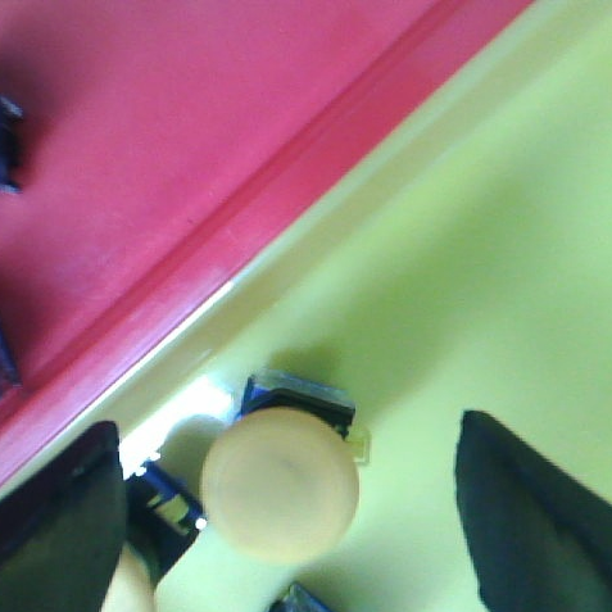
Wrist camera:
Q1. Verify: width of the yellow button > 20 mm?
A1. Yes

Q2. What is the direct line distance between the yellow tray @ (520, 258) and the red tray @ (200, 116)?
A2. 122 mm

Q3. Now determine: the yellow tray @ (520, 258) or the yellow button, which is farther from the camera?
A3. The yellow tray

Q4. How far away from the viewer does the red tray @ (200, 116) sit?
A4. 223 mm

